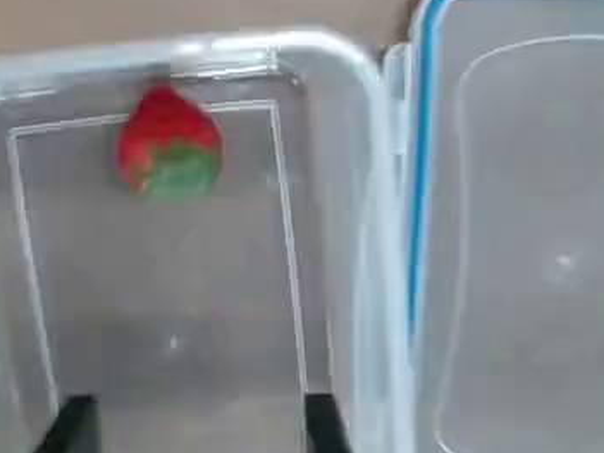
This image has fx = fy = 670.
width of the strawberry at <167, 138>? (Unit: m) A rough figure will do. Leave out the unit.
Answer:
0.03
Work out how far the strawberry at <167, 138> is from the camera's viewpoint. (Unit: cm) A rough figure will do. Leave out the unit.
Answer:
19
